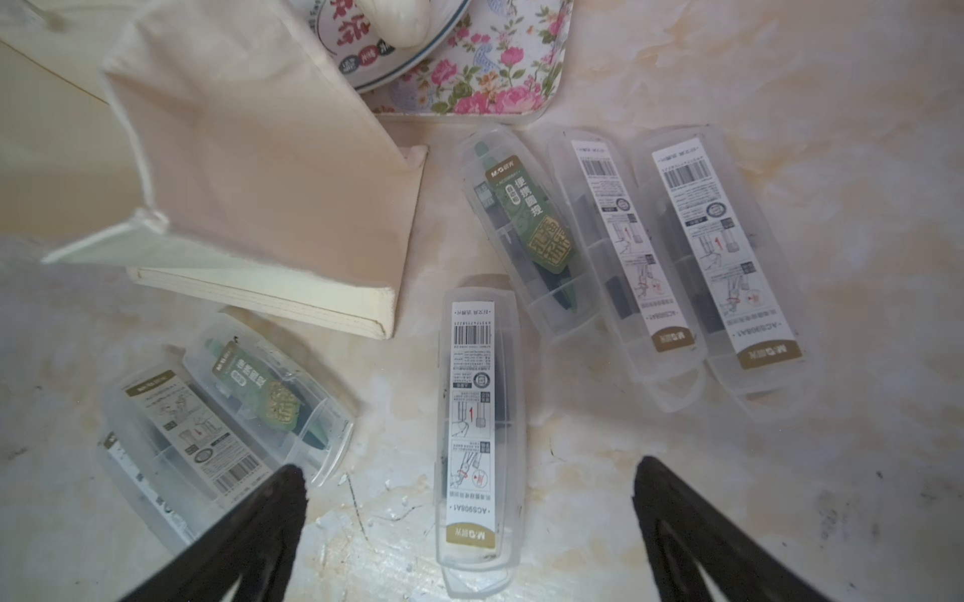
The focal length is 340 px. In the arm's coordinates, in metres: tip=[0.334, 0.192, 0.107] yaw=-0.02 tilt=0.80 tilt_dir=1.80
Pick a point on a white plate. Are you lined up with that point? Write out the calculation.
White plate: pixel (369, 63)
Where the gripper would land if it went straight down: (509, 448)
Offset right in the image ~ -0.099 m
Offset up in the image ~ 0.248 m
Image right, in the arm's axes = (cos(yaw), sin(yaw)) = (cos(-0.02), sin(-0.02)) = (1.000, -0.020)
Image up, in the arm's axes = (-sin(yaw), cos(yaw)) = (0.020, 1.000)
Move = offset right * image right + offset up * image up = -0.099 * (1.000, -0.020) + 0.248 * (0.020, 1.000) = (-0.094, 0.250) m
Goal = tip + move = (0.334, 0.192) + (-0.094, 0.250) = (0.240, 0.442) m
Length of the move = sqrt((-0.094)**2 + 0.250**2) = 0.267 m
Lined up (within 0.02 m)? 0.267 >= 0.02, so no
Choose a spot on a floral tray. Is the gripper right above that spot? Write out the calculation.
Floral tray: pixel (493, 69)
Where the gripper would land if it went straight down: (509, 448)
Offset right in the image ~ -0.006 m
Offset up in the image ~ 0.229 m
Image right, in the arm's axes = (cos(yaw), sin(yaw)) = (cos(-0.02), sin(-0.02)) = (1.000, -0.020)
Image up, in the arm's axes = (-sin(yaw), cos(yaw)) = (0.020, 1.000)
Move = offset right * image right + offset up * image up = -0.006 * (1.000, -0.020) + 0.229 * (0.020, 1.000) = (-0.001, 0.229) m
Goal = tip + move = (0.334, 0.192) + (-0.001, 0.229) = (0.333, 0.421) m
Length of the move = sqrt((-0.001)**2 + 0.229**2) = 0.229 m
Lined up (within 0.02 m)? 0.229 >= 0.02, so no
